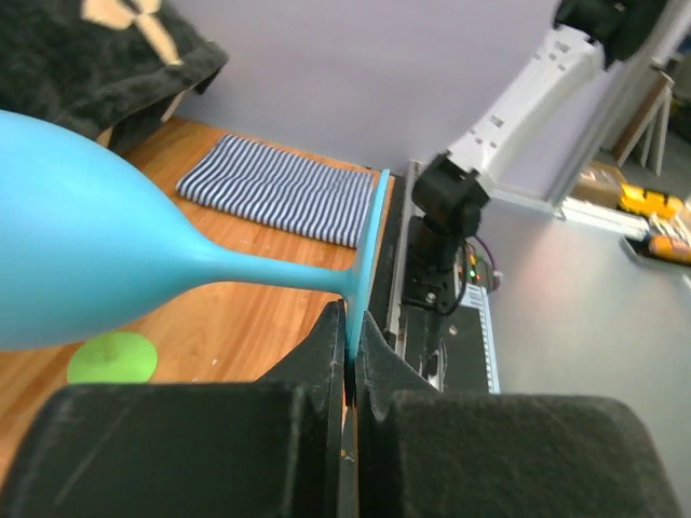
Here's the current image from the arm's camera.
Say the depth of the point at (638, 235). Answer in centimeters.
Its depth is about 79.9cm.
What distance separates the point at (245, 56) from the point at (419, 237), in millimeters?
I'd say 487mm.
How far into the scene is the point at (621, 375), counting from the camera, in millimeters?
Looks like 518mm.
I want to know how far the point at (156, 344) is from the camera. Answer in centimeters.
Estimated at 41.5cm.
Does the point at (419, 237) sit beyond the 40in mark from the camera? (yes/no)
No
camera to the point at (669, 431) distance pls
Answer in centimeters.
The point at (669, 431) sits about 46.7cm away.
